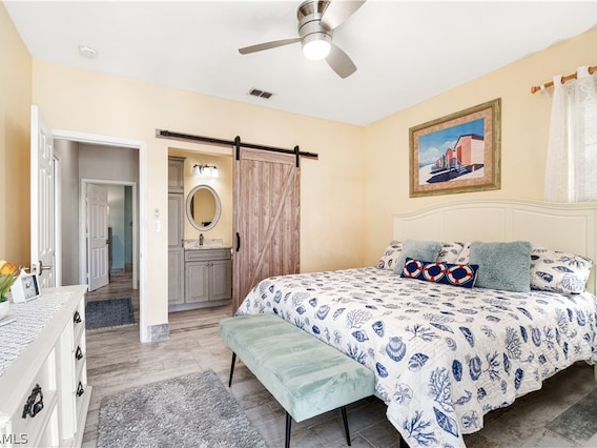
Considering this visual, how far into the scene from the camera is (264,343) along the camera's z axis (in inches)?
77.9

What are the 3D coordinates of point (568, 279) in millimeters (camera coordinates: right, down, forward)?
(2000, 410, 2316)

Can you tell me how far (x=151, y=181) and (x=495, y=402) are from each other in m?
3.43

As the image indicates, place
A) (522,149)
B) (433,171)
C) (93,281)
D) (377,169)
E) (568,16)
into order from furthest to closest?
1. (93,281)
2. (377,169)
3. (433,171)
4. (522,149)
5. (568,16)

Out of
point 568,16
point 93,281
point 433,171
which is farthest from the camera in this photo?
point 93,281

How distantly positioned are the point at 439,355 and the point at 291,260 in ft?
9.50

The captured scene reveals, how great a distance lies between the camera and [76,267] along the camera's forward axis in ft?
17.1

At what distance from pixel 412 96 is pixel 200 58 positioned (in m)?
2.49

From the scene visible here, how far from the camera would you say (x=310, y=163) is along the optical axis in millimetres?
4402

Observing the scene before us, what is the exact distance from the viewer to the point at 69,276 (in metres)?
5.09

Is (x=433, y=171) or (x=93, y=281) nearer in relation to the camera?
(x=433, y=171)

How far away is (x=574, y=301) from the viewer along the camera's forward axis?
2245 millimetres

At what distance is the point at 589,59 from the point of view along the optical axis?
8.38ft

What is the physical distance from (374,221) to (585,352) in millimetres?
2786

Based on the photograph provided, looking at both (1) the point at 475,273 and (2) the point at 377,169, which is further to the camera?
(2) the point at 377,169

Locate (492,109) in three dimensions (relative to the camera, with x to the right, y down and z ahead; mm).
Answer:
(1993, -1175, 3185)

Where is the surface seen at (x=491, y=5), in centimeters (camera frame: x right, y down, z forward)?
(138, -157, 222)

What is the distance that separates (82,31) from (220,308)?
11.7 feet

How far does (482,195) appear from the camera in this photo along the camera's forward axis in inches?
130

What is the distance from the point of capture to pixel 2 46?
81.6 inches

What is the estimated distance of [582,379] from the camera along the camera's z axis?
2.48 m

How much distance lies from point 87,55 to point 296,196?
2725 millimetres

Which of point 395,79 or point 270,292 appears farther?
point 395,79
